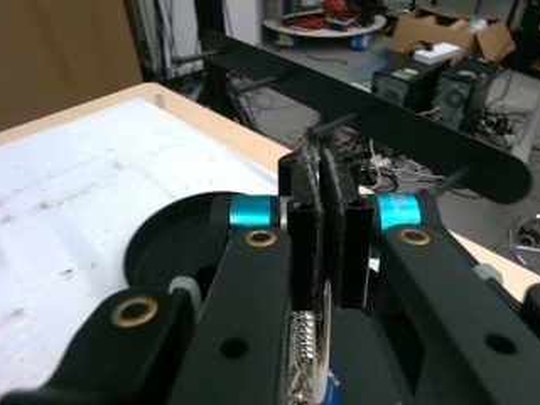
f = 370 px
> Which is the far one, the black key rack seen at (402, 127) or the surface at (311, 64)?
surface at (311, 64)
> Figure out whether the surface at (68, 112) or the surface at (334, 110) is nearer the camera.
surface at (334, 110)
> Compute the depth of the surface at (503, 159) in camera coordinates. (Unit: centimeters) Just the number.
15.9
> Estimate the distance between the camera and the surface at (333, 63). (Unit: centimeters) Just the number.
243.8
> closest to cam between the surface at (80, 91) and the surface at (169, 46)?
surface at (169, 46)
